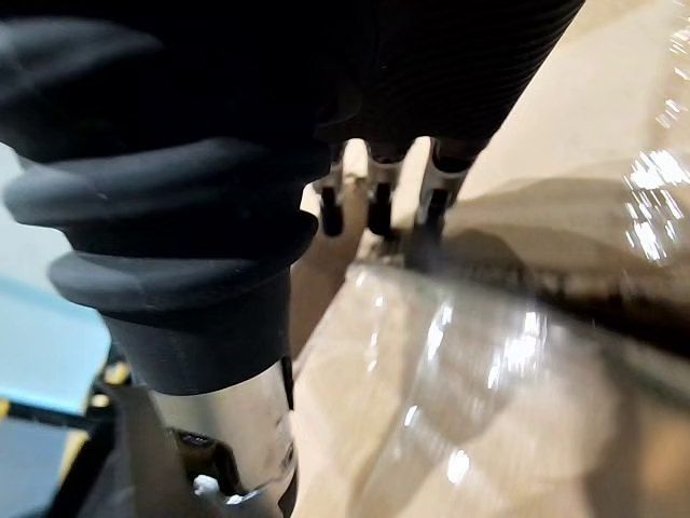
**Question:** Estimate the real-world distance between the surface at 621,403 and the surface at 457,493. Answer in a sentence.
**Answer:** I'd say 7.0 centimeters.

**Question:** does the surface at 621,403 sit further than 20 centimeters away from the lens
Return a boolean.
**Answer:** False

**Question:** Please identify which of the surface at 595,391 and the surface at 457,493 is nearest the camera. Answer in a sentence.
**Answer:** The surface at 595,391 is in front.

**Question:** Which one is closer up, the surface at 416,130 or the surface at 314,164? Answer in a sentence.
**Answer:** Pretty sure it's the surface at 314,164.

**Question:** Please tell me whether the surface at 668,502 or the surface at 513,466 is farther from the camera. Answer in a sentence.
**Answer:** The surface at 513,466 is further away.

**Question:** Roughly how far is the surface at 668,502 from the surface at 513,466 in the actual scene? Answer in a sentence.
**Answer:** The distance is about 4.4 centimeters.

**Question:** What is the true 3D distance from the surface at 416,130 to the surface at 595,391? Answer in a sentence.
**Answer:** That's roughly 10.3 centimeters.

